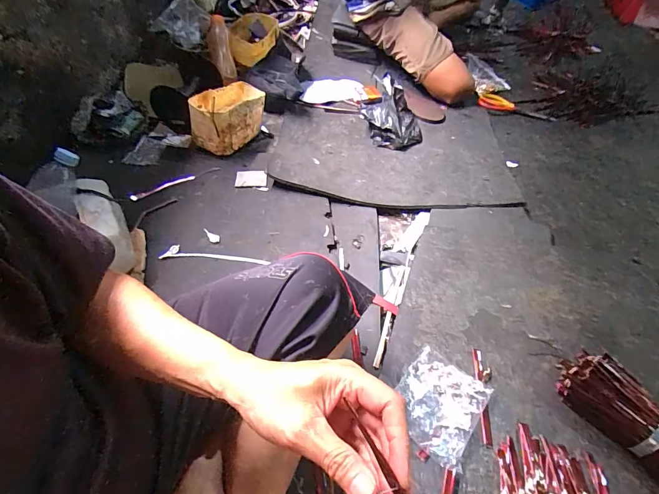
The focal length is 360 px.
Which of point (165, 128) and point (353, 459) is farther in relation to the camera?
point (165, 128)

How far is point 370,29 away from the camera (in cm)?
117.7

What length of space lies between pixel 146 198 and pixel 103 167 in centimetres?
14.5

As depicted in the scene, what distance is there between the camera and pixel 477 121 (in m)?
1.08

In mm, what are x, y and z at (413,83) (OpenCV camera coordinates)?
(273, -530, 1182)

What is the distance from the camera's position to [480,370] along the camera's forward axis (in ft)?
1.90

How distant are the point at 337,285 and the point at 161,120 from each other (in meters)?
0.76

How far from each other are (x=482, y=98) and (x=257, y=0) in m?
0.88

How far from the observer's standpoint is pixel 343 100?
3.662 feet

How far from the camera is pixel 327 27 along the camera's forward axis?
1232 mm

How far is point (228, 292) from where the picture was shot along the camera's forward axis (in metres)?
0.47

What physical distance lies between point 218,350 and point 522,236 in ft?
2.16

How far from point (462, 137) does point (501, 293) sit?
528mm

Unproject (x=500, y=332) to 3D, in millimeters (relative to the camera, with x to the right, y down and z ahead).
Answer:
(294, 147, 625)

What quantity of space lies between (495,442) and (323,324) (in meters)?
0.31

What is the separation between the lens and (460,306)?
2.151ft

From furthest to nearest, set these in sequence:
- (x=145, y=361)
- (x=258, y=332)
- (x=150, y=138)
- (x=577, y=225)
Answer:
(x=150, y=138), (x=577, y=225), (x=258, y=332), (x=145, y=361)

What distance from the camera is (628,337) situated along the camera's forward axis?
0.60m

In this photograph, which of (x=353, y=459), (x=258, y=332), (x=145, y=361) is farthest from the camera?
(x=258, y=332)

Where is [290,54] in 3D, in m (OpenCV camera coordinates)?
(-0.130, -0.643, 1.217)

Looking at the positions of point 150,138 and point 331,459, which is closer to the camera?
point 331,459

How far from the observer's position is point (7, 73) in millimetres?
737

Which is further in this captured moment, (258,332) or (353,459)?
(258,332)
